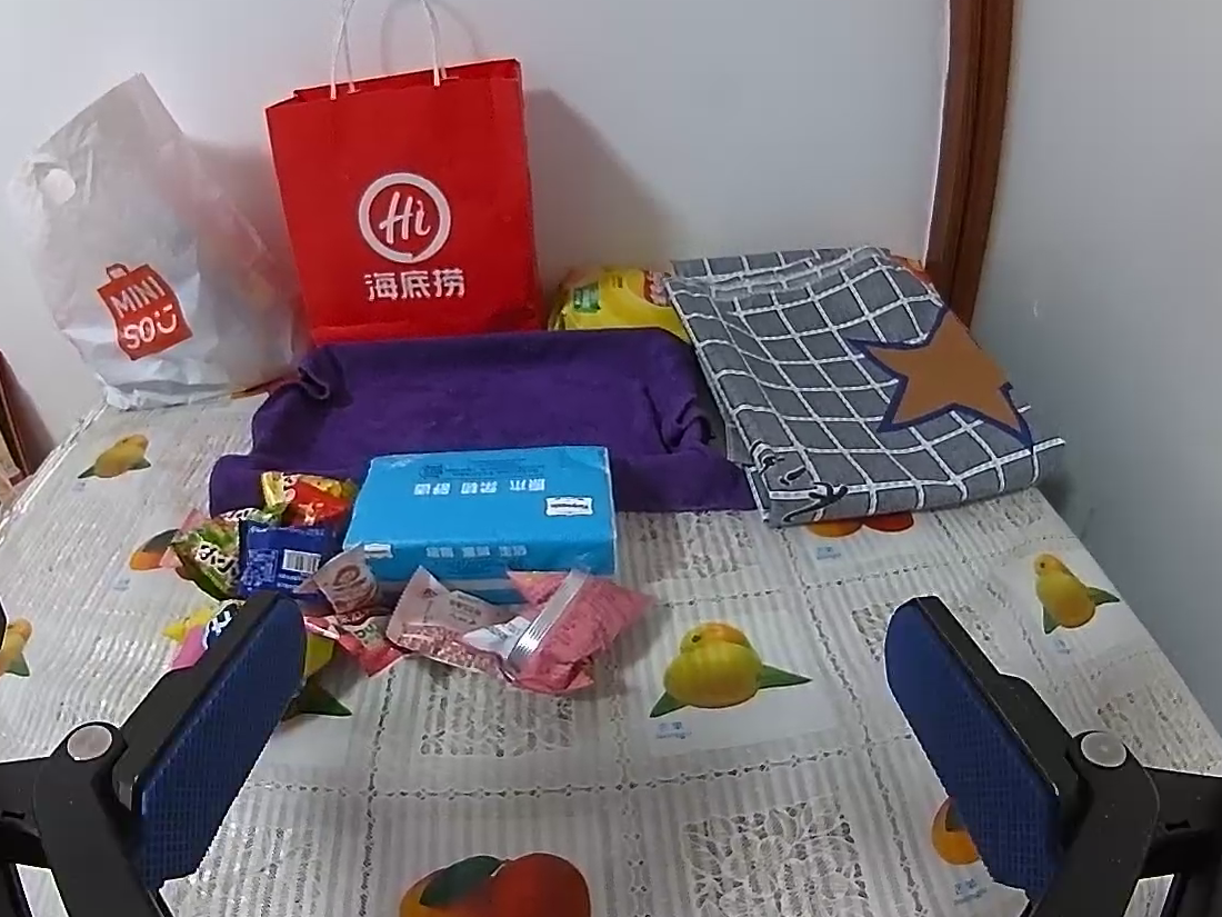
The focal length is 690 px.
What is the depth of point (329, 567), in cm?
34.7
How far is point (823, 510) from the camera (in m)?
0.424
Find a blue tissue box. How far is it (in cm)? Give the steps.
Position in the image: (481, 516)
Edge pixels: (347, 533), (613, 521)
Apparent size = sqrt((613 - 347)^2 + (533 - 521)^2) = 266 px
Physical size: about 15.2 cm
Distance from the camera = focal length * physical size / apparent size = 690 * 15.2 / 266 = 39.4 cm
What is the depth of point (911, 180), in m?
0.688
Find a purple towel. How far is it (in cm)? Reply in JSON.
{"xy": [629, 390], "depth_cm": 58.7}
